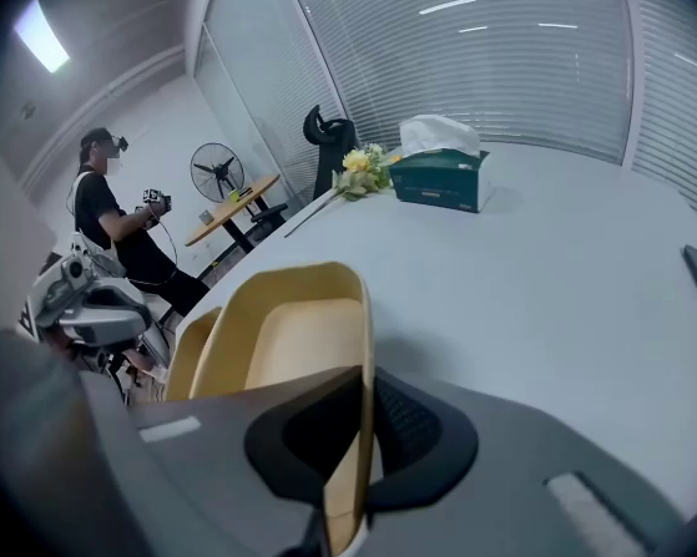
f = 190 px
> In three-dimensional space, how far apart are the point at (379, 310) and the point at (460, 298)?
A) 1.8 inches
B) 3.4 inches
B) 3.4 inches
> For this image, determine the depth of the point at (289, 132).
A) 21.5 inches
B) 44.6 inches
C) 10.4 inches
B) 44.6 inches
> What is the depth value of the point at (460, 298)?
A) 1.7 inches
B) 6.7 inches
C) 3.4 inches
B) 6.7 inches
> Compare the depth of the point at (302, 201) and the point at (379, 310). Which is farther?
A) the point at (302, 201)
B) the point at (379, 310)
A) the point at (302, 201)
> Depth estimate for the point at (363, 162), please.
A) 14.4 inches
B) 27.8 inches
A) 14.4 inches
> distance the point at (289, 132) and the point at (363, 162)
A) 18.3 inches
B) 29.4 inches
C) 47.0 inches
C) 47.0 inches
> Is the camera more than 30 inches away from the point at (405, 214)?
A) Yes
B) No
B) No
